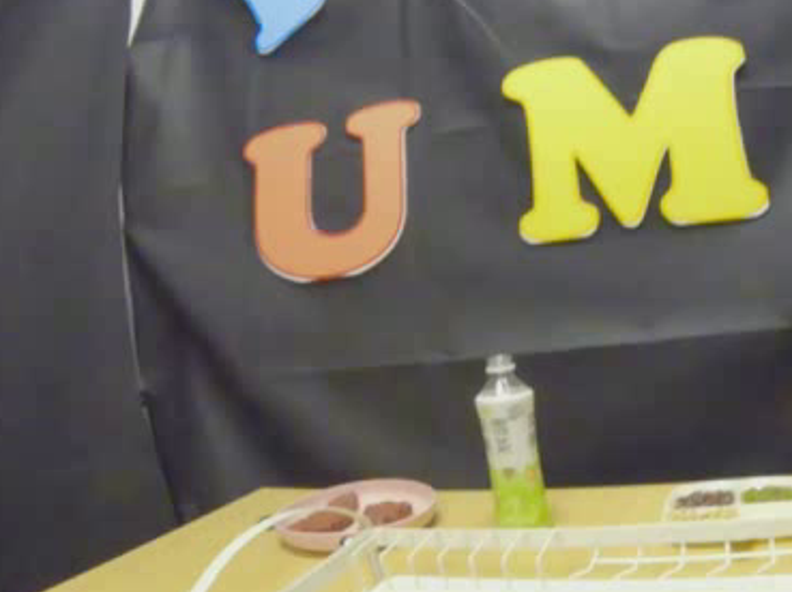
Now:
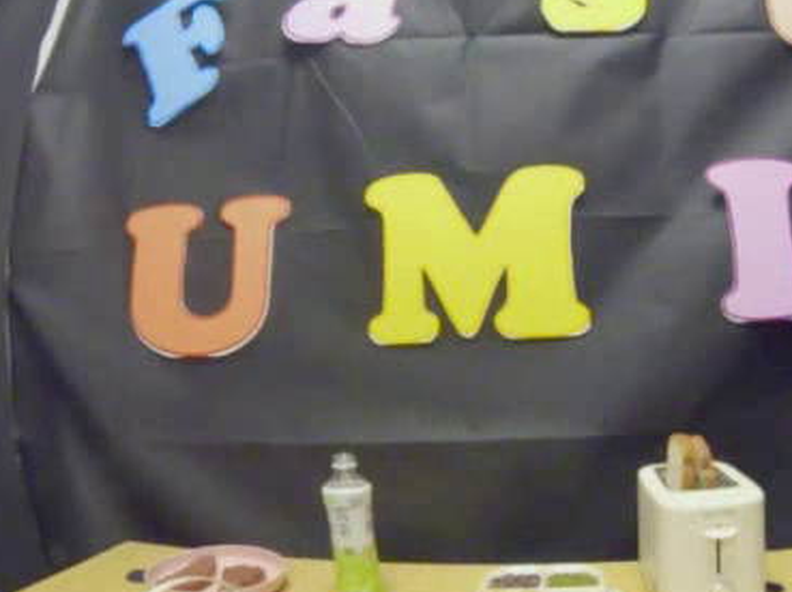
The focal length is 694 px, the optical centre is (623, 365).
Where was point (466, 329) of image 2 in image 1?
[629, 217]
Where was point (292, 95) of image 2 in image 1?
[409, 2]
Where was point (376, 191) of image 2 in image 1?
[514, 82]
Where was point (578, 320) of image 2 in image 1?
[754, 199]
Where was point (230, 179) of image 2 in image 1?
[352, 92]
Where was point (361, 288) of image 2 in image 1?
[508, 184]
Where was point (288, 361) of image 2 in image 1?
[432, 273]
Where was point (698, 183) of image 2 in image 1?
out of view
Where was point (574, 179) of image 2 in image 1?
[731, 49]
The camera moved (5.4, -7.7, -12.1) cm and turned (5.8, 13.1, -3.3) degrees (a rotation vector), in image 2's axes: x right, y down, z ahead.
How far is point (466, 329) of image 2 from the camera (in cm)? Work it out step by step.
Same point in image 1: (629, 217)
Lens distortion: too large to triangulate
Estimated depth ≈ 106.9 cm
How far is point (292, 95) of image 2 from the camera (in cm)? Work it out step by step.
Same point in image 1: (409, 2)
Lens distortion: too large to triangulate
Estimated depth ≈ 103.1 cm
